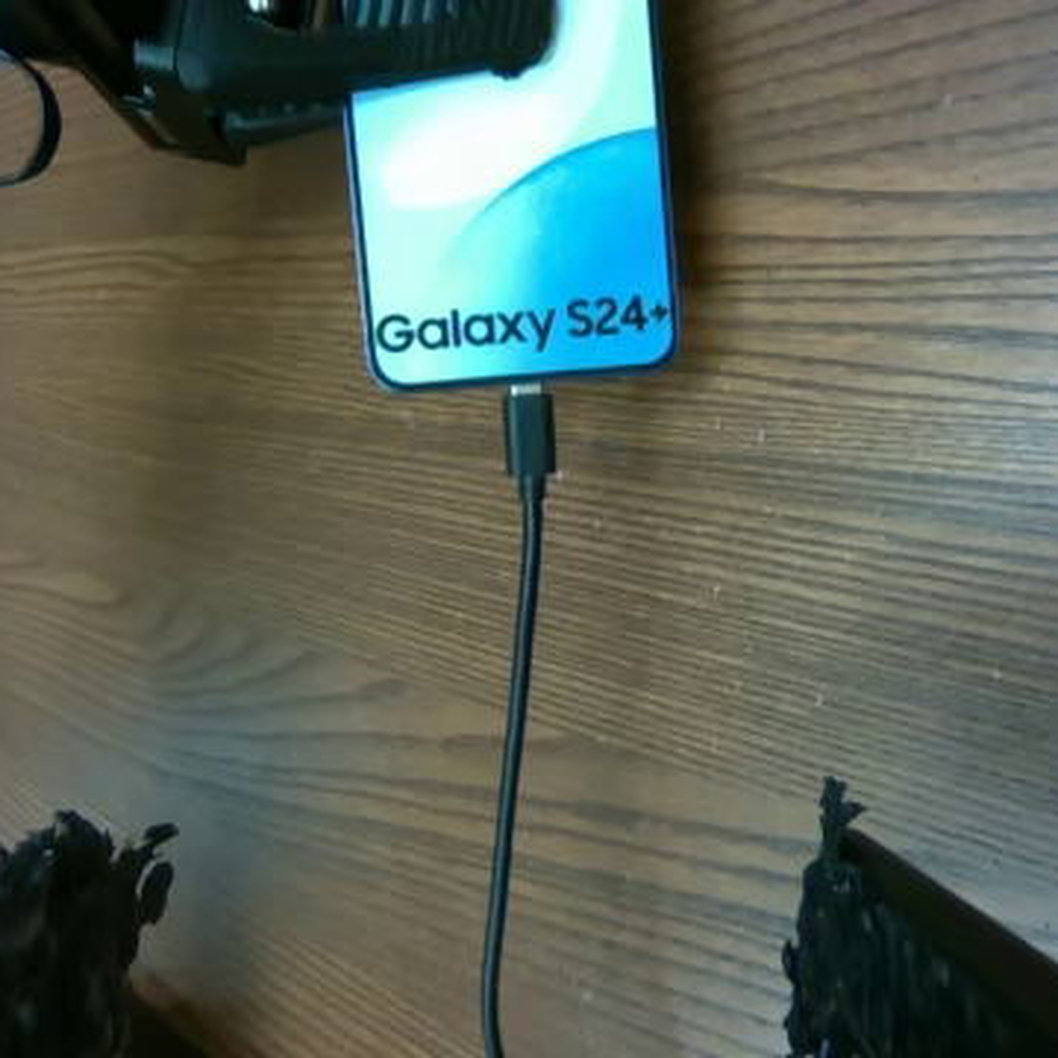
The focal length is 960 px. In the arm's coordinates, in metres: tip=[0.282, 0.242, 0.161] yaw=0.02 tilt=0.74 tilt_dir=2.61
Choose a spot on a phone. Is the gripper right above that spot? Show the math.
Phone: at (506, 171)
Spot straight below the gripper: (915, 633)
Gap right in the image ≈ -0.077 m
Gap up in the image ≈ 0.108 m
Image right, in the arm's axes = (cos(yaw), sin(yaw)) = (cos(0.02), sin(0.02)) = (1.000, 0.020)
Image up, in the arm's axes = (-sin(yaw), cos(yaw)) = (-0.020, 1.000)
Move = gap right × image right + gap up × image up = -0.077 × (1.000, 0.020) + 0.108 × (-0.020, 1.000) = (-0.079, 0.106) m
Goal = tip + move = (0.282, 0.242) + (-0.079, 0.106) = (0.203, 0.348) m
Distance to move = √((-0.079)² + 0.106²) = 0.132 m
Lined up (within 0.02 m)? 0.132 ≥ 0.02, so no
